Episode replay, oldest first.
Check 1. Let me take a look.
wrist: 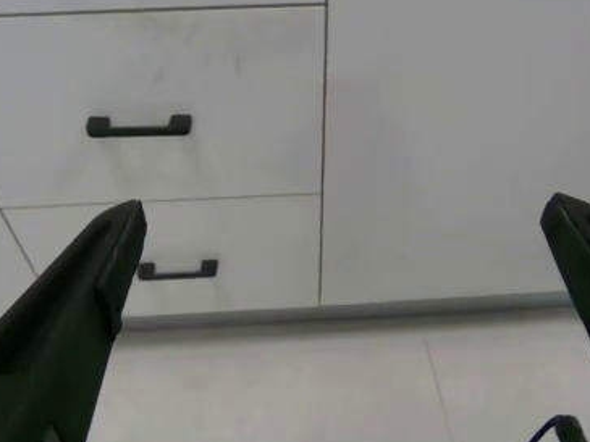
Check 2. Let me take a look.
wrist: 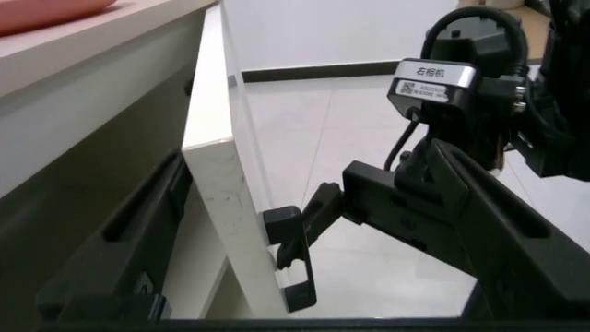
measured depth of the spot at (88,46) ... 19.3 cm
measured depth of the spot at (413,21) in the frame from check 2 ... 148.4 cm
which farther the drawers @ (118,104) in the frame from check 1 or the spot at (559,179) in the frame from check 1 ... the spot at (559,179) in the frame from check 1
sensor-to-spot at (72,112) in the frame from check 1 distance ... 53.1 cm
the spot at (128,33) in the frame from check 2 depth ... 22.5 cm
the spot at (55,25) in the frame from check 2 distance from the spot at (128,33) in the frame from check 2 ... 4.9 cm
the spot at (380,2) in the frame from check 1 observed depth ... 47.9 cm
